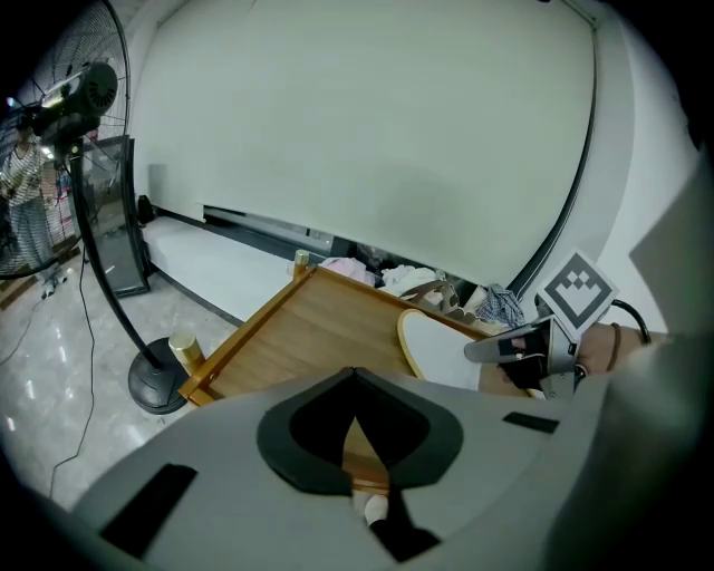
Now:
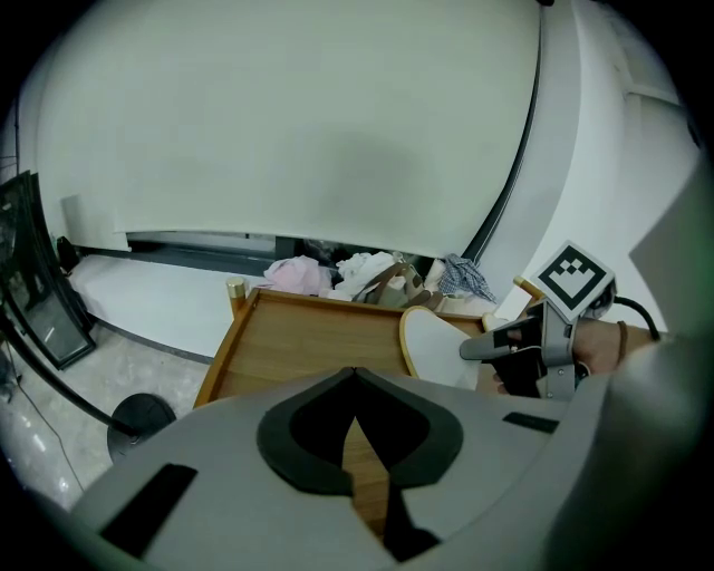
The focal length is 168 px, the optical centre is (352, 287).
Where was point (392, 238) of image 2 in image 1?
[438, 258]
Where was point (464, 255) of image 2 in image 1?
[508, 288]
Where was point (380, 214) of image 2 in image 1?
[430, 233]
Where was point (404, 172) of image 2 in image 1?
[456, 197]
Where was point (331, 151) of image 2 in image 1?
[393, 171]
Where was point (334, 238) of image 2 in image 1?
[385, 247]
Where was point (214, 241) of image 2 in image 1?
[280, 231]
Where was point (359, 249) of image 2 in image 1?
[406, 262]
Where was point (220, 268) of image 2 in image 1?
[280, 254]
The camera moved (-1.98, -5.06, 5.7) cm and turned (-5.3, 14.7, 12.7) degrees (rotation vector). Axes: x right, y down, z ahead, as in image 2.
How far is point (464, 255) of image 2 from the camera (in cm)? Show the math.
Match in image 1: (508, 288)
Lens distortion: too large to triangulate
Depth by eye ≈ 80.3 cm
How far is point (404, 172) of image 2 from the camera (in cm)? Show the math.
Match in image 1: (456, 197)
Lens distortion: too large to triangulate
Depth by eye ≈ 50.3 cm
